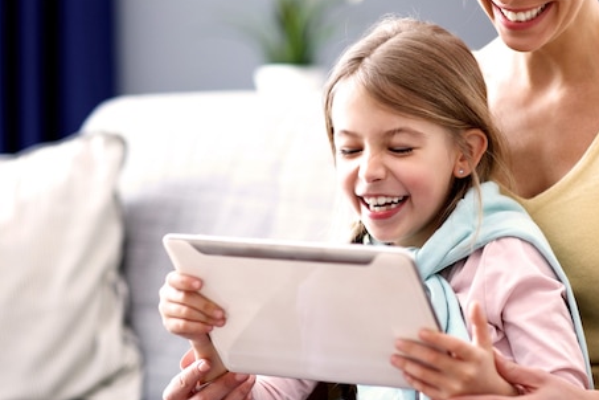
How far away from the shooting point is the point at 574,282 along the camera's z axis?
1.49 m

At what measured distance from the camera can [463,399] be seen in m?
1.17

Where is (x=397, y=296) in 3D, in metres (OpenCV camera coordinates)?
(0.10, 0.09, 1.16)

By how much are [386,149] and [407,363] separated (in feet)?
1.03

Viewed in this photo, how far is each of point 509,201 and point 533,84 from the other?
0.87ft

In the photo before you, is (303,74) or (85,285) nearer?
(85,285)

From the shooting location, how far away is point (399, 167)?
4.57 feet

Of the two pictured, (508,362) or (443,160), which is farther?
(443,160)

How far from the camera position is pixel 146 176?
2369 mm

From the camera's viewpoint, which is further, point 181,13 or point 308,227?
point 181,13

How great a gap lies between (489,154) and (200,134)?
3.20 ft

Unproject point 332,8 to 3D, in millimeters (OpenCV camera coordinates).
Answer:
(114, -660, 4121)

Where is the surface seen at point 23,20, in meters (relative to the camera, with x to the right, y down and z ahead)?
(-0.89, -0.58, 3.88)

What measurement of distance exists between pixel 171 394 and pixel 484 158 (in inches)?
19.1

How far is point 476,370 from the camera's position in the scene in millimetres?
1163

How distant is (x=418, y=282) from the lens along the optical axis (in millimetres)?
1143

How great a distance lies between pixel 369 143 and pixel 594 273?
33 cm

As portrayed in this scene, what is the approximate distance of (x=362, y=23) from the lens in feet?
13.8

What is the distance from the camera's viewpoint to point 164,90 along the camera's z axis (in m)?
4.36

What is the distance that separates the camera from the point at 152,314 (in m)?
2.27

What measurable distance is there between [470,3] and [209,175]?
2.06 m

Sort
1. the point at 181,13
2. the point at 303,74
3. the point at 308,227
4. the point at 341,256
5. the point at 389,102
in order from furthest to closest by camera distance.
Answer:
the point at 181,13
the point at 303,74
the point at 308,227
the point at 389,102
the point at 341,256

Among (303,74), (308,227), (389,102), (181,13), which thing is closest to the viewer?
(389,102)
